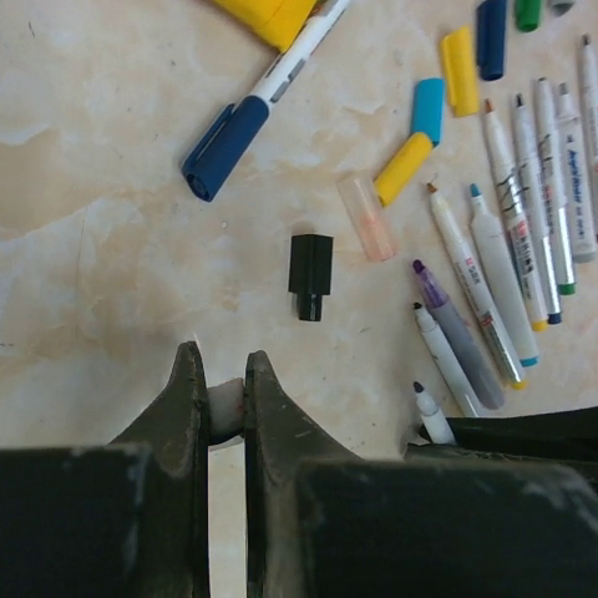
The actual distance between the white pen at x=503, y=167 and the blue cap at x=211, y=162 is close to 183 millimeters.
